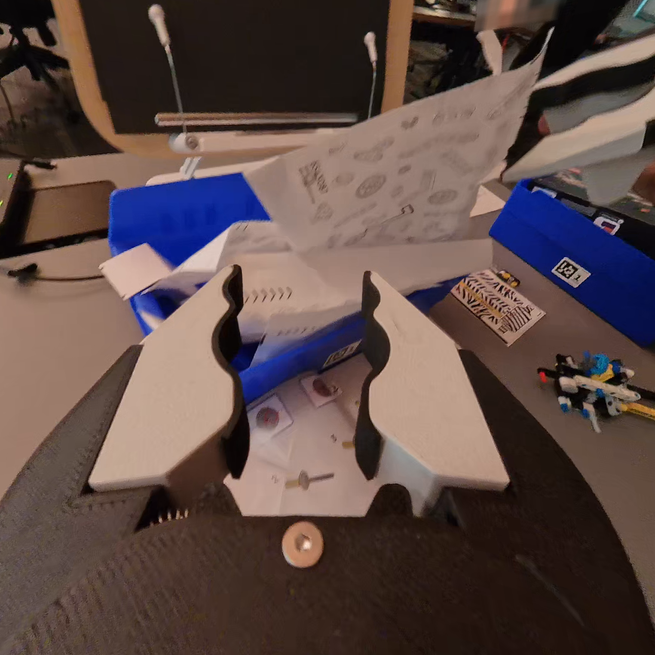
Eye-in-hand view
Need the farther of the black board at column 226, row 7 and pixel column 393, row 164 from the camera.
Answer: The black board at column 226, row 7 is deeper.
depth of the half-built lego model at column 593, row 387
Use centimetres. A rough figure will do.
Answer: 38 centimetres or so.
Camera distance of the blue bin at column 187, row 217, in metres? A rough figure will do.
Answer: Maybe 0.34 metres.
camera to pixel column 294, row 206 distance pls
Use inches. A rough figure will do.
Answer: I'd estimate 7 inches.
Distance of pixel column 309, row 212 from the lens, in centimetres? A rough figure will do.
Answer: Close to 20 centimetres.
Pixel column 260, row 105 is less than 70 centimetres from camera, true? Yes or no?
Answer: Yes.
